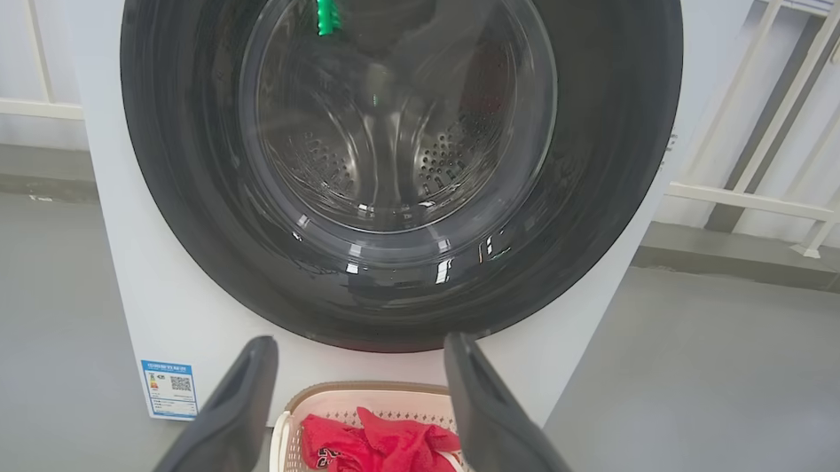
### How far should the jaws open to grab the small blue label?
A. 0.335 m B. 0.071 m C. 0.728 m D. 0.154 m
B.

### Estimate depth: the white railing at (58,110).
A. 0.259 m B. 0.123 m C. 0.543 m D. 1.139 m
D.

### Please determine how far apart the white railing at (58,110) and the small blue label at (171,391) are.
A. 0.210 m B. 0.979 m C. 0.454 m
B.

